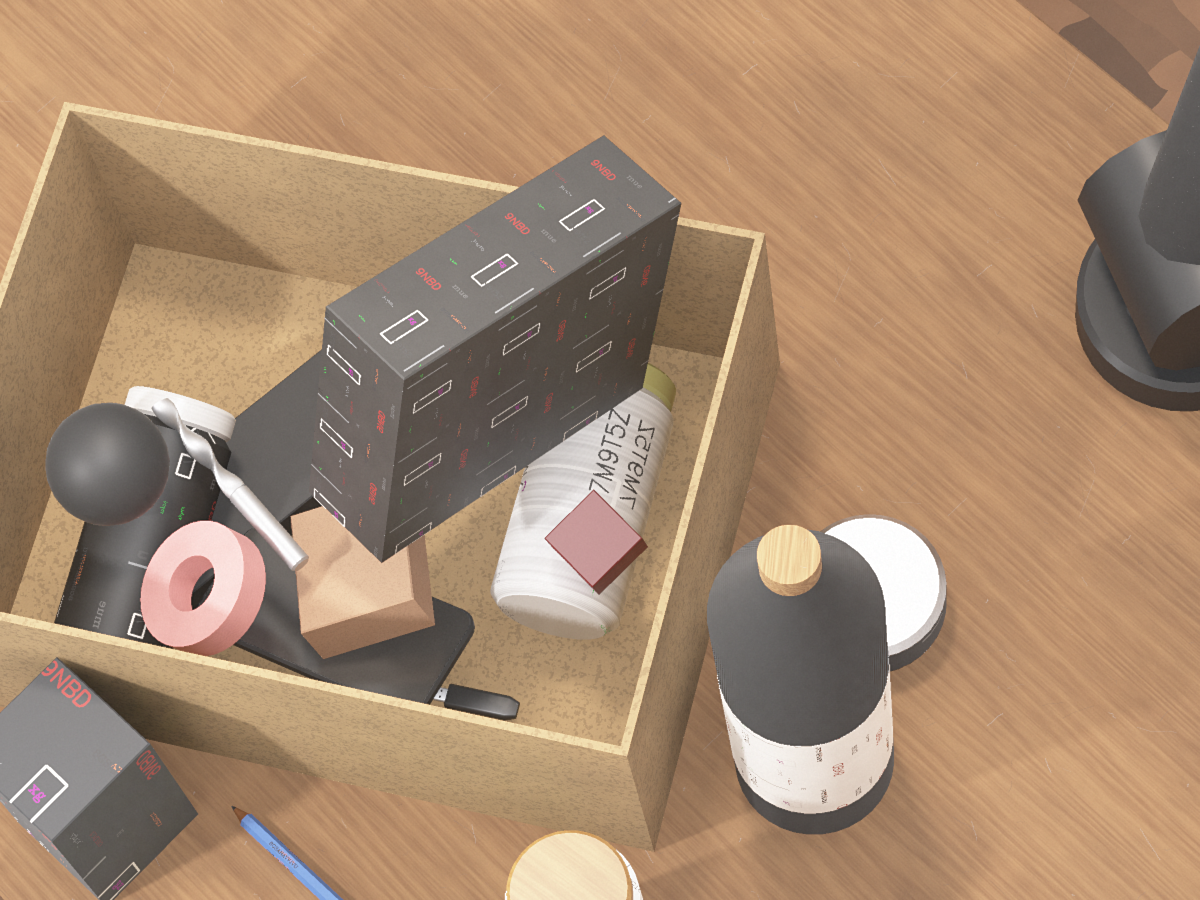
From where the picture was taken, the ball at <107, 464> is about 1.85 m away.
From where the picture was taken, the spot at pixel <340, 718> is about 1.82 m away.
From where the picture was taken, the block at <596, 542> is about 1.86 m away.
From where the picture was taken, the spot at pixel <638, 659> is about 1.95 m away.
From where the picture was taken, the spot at pixel <759, 746> is about 1.78 m away.
From where the picture was taken, the spot at pixel <625, 62> is about 2.10 m away.
From the viewpoint of this photo, the spot at pixel <58, 585> is 2.00 m away.
